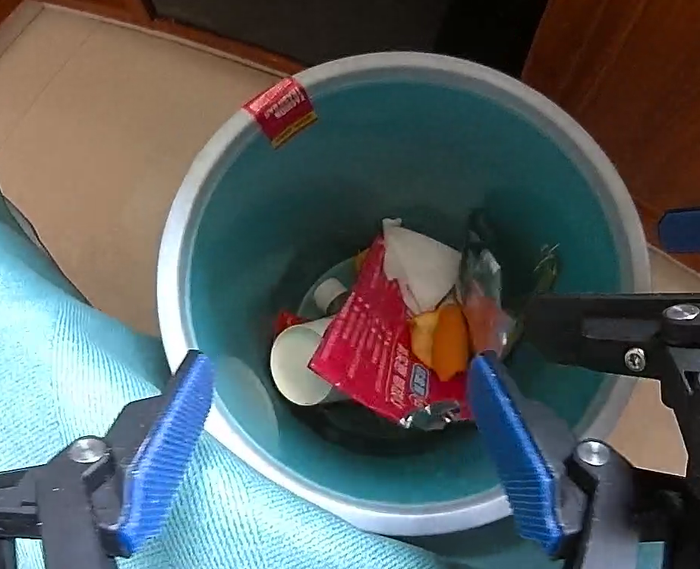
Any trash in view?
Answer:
Yes
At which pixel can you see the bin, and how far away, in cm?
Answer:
column 200, row 236, 21.2 cm
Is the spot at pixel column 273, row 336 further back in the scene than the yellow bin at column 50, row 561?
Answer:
Not in this picture
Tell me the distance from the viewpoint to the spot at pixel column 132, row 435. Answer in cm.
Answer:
Roughly 8.1 cm
